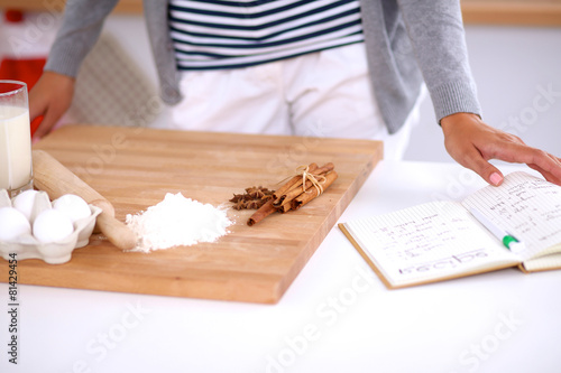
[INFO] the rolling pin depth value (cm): 114.2
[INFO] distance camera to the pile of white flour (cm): 108.8
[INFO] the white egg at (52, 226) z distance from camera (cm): 101.5
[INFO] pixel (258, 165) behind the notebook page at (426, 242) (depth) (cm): 22.8
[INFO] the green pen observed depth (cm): 109.5
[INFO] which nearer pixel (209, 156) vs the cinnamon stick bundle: cinnamon stick bundle
